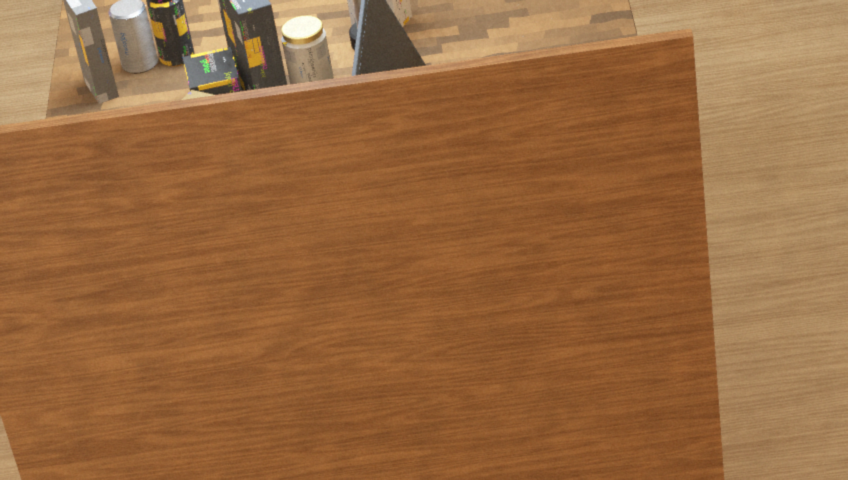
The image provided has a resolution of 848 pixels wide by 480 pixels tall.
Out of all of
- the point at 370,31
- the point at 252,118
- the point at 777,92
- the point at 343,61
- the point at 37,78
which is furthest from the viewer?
the point at 37,78

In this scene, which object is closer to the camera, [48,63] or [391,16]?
[391,16]

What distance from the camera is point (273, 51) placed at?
388.4 cm

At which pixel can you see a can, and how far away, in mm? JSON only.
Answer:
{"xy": [133, 36], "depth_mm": 4049}

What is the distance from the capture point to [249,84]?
3940 millimetres

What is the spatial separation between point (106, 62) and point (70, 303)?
812 millimetres

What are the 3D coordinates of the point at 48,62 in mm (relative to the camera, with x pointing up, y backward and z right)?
(425, -5484, -900)

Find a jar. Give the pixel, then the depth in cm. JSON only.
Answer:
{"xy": [306, 50], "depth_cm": 389.4}

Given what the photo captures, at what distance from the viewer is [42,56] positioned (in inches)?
216.93

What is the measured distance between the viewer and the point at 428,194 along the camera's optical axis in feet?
10.545

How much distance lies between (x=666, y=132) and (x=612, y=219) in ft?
0.531

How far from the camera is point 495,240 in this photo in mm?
3269

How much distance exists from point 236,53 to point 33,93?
5.042 ft

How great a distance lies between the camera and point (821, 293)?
174.08 inches

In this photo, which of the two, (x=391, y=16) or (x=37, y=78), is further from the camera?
(x=37, y=78)

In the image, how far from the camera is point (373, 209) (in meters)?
3.224

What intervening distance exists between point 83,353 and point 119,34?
879 mm

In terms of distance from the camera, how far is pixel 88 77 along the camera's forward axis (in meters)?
4.040

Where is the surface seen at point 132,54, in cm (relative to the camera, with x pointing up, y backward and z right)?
(33.0, -407.1, -51.9)
